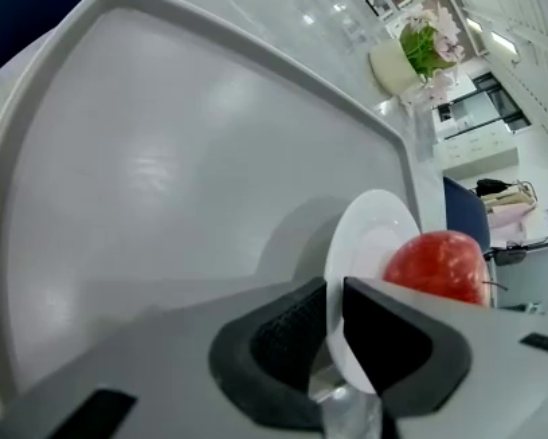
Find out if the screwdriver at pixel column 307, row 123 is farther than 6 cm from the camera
not in view
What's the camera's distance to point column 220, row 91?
approx. 12.6 cm
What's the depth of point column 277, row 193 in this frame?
approx. 14.2 cm
